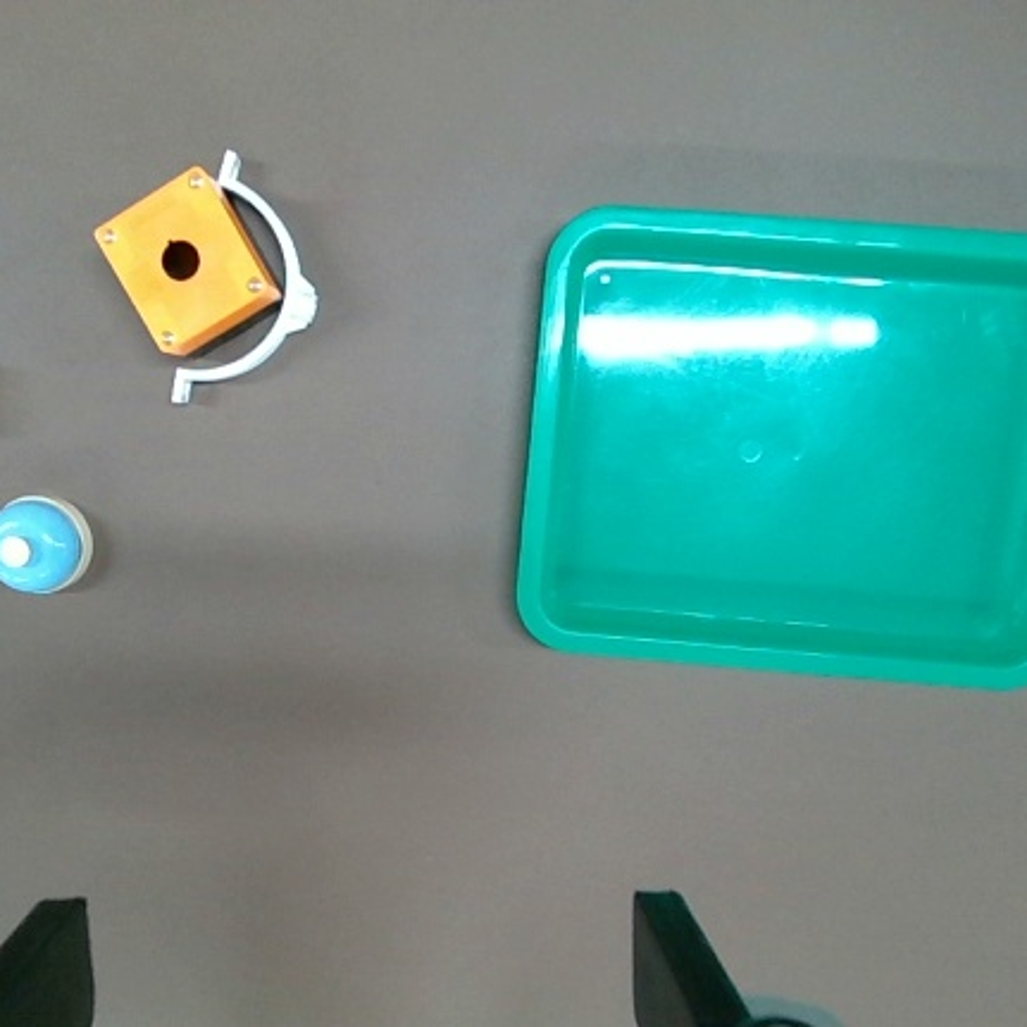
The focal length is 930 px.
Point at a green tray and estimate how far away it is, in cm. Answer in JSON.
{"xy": [816, 451], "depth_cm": 56.1}
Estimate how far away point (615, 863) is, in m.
0.617
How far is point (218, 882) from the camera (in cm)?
64.0
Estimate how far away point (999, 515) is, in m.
0.559
